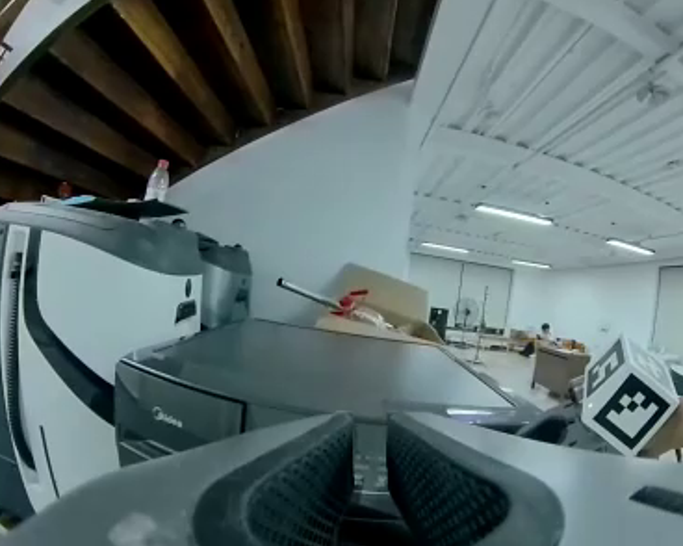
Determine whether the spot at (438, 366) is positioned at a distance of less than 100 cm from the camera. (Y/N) Y
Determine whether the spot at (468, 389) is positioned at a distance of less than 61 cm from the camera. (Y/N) Y
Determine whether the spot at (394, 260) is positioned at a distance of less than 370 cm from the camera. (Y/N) Y
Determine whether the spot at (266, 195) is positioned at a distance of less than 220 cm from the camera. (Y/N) Y
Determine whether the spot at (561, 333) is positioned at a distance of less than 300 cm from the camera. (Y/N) N
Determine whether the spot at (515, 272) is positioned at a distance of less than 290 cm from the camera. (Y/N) N
